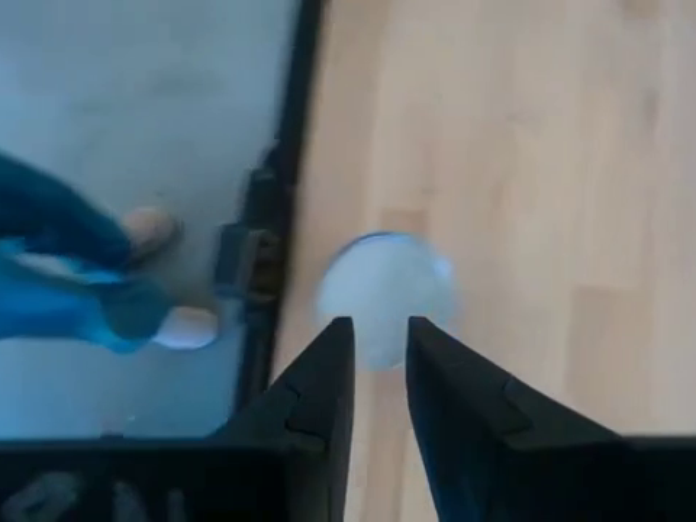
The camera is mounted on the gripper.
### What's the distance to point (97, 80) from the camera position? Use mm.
414 mm

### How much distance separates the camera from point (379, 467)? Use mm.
307 mm

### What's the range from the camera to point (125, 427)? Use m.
0.353 m

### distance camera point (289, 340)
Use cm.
33.6 cm

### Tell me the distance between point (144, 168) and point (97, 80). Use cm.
10.5 cm

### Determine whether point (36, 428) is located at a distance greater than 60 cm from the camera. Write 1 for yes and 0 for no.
0

